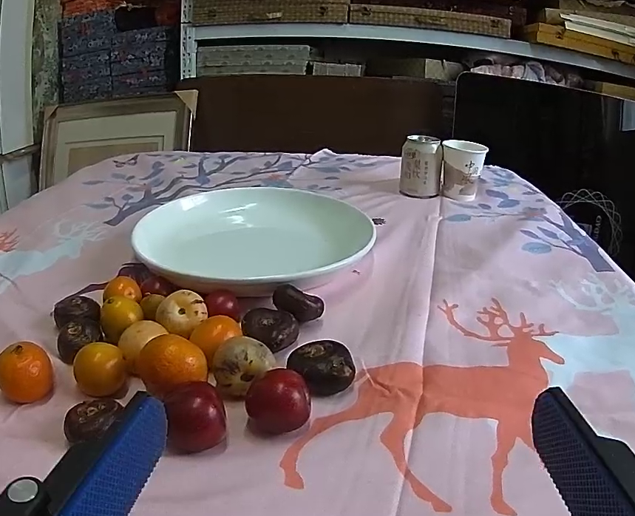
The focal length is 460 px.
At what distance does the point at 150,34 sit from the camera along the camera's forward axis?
1.481 meters

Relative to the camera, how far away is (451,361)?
31.9 cm

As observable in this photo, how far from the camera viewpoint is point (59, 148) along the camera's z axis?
4.920 feet

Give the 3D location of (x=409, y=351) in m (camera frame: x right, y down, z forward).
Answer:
(0.068, 0.070, 0.332)

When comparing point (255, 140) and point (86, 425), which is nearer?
point (86, 425)

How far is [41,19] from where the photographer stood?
4.508ft

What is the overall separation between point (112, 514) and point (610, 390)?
322mm

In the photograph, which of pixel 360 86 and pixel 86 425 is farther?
pixel 360 86

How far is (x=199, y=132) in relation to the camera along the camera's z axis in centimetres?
149.7

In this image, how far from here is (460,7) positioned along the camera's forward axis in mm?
1293

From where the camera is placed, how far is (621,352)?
0.307m

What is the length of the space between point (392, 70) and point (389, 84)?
0.435ft

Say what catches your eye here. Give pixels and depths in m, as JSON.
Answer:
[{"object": "paper cup", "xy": [463, 168], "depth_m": 0.655}, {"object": "drink can", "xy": [419, 165], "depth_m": 0.673}, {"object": "empty white plate", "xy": [253, 239], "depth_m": 0.518}]

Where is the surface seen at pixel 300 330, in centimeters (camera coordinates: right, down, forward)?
(-1.4, 5.8, 36.3)

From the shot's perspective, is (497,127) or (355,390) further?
(497,127)

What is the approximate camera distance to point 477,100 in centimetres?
126.8

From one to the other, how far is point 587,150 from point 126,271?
1371mm

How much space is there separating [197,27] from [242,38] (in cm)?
16.8
